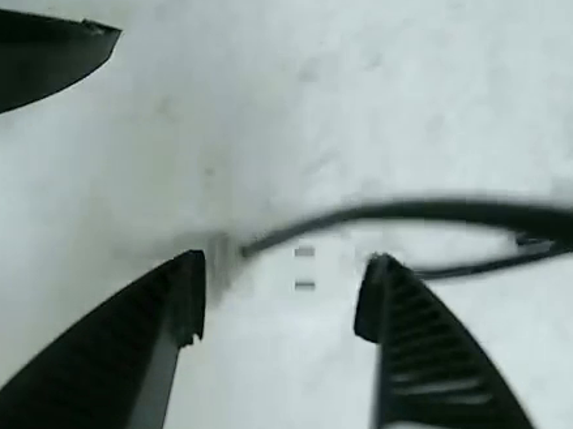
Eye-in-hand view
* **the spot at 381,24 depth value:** 25.2 centimetres
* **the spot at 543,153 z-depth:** 24.0 centimetres
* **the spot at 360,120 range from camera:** 24.1 centimetres
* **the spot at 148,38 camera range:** 24.6 centimetres
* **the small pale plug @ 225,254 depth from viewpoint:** 22.6 centimetres
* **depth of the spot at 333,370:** 21.9 centimetres
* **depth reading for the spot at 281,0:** 25.4 centimetres
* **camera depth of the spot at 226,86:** 24.2 centimetres
